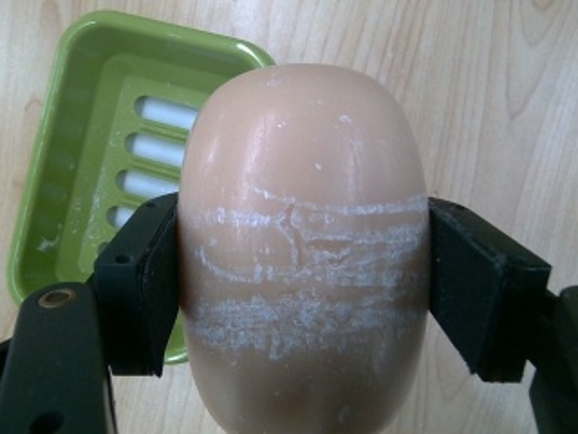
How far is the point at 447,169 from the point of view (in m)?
0.177

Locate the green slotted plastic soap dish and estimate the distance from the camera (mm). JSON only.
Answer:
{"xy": [103, 154], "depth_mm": 172}

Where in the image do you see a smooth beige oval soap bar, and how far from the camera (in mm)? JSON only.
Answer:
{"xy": [302, 245], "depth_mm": 67}

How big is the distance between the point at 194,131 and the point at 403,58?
5.11 inches

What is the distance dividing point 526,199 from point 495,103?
0.143 ft

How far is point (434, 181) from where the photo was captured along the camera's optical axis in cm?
17.8

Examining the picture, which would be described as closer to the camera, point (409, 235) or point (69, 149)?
point (409, 235)

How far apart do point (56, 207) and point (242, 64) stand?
0.100 metres

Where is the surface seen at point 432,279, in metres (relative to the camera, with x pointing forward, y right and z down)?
(0.083, 0.029, 0.013)

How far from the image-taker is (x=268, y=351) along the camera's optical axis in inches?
2.71

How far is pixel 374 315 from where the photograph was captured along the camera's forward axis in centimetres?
7.1

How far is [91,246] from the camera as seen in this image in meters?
0.176

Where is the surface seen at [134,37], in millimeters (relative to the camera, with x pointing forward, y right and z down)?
(144, -59, -68)

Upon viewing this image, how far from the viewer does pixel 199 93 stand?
169 millimetres

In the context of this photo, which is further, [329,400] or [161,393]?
[161,393]

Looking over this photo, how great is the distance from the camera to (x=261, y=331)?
0.068 metres

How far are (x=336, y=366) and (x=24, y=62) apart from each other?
0.673ft

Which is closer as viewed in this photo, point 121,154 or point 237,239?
point 237,239

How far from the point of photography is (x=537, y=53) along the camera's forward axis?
6.79 inches
